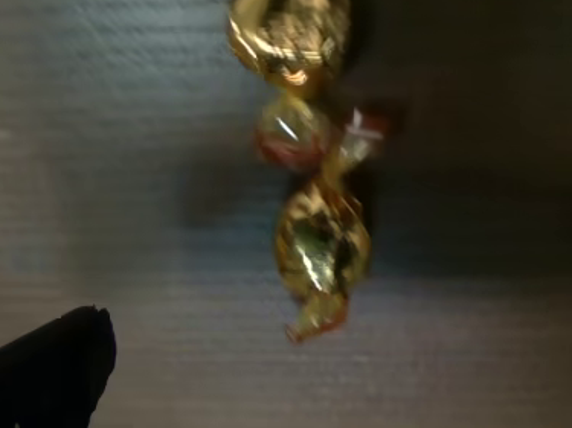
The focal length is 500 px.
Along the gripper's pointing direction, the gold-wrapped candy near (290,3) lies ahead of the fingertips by 0.018m.
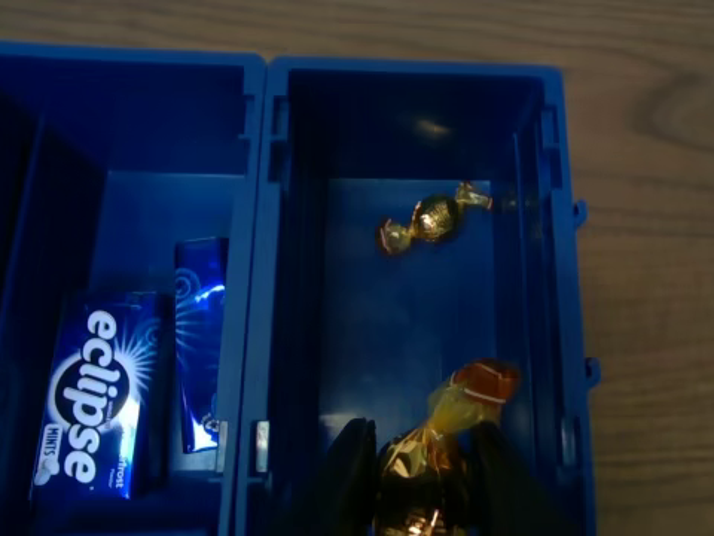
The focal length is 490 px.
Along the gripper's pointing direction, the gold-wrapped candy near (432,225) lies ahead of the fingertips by 0.131m.
